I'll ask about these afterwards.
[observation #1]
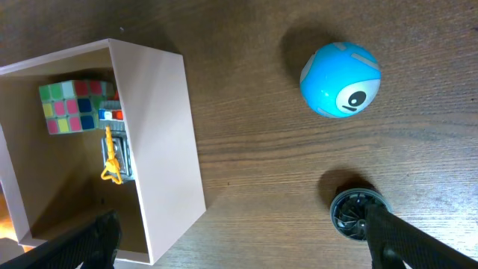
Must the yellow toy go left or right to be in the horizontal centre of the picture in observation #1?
right

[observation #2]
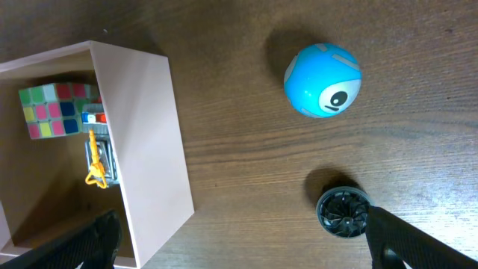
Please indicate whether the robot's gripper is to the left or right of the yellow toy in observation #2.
right

